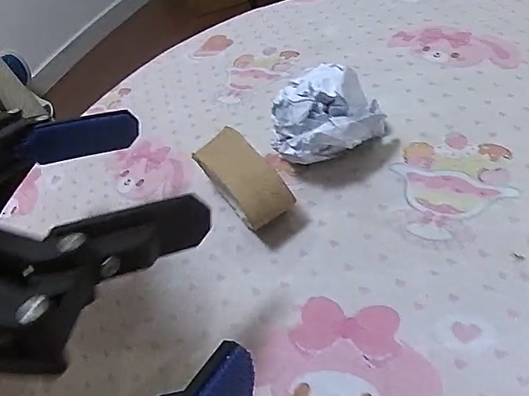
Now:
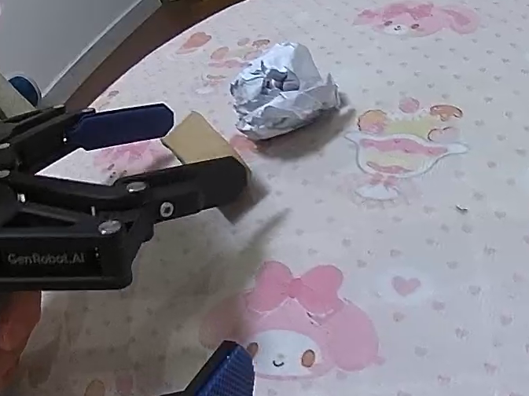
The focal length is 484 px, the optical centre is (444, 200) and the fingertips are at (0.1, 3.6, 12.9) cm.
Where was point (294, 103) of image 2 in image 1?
[345, 131]
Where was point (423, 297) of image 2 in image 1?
[484, 344]
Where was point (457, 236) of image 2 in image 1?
[515, 284]
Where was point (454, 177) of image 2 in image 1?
[509, 222]
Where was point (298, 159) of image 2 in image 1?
[341, 188]
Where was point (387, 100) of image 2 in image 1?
[432, 133]
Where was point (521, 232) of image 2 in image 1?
out of view
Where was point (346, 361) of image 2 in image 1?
out of view
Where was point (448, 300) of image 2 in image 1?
[509, 348]
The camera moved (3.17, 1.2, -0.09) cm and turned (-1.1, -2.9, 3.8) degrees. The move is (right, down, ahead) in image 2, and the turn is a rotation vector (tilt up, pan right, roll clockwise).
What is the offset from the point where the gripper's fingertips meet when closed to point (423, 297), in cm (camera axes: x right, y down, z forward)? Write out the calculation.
Match in image 1: (484, 344)
Lens distortion: small
With the camera's turn undone = (484, 344) rotated by (1.1, 2.9, -3.8) degrees = (518, 331)
Disparity in x = 518 - 423 = 95 px
Pixels from centre = 518 - 444 = 74 px
Depth = (focal length × move right - pixels from centre × move ahead) / disparity = (484 × 3.17 - 74 × (-0.09)) / 95 = (1534.28 - (-6.66)) / 95 = 1540.94 / 95 = 16.2 cm
Right of the camera = (x - centre x) × depth / focal length = (423 - 444) × 16.2 / 484 = -0.7 cm
Down from the camera = (y - centre y) × depth / focal length = (297 - 200) × 16.2 / 484 = 3.2 cm
Offset = (right, down, depth) - fingertips = (-0.7, 3.2, 16.2) - (0.1, 3.6, 12.9) = (-0.8, -0.4, 3.3) cm
Between the fingers? no
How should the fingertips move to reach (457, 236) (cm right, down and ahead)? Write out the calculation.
Match in image 1: (515, 284)
Lens distortion: small
With the camera's turn undone = (515, 284) rotated by (1.1, 2.9, -3.8) degrees = (545, 269)
Disparity in x = 545 - 457 = 88 px
Pixels from centre = 545 - 444 = 101 px
Depth = (focal length × move right - pixels from centre × move ahead) / disparity = (484 × 3.17 - 101 × (-0.09)) / 88 = (1534.28 - (-9.09)) / 88 = 1543.37 / 88 = 17.5 cm
Right of the camera = (x - centre x) × depth / focal length = (457 - 444) × 17.5 / 484 = 0.5 cm
Down from the camera = (y - centre y) × depth / focal length = (236 - 200) × 17.5 / 484 = 1.3 cm
Offset = (right, down, depth) - fingertips = (0.5, 1.3, 17.5) - (0.1, 3.6, 12.9) = (0.4, -2.3, 4.6) cm
Between the fingers? no
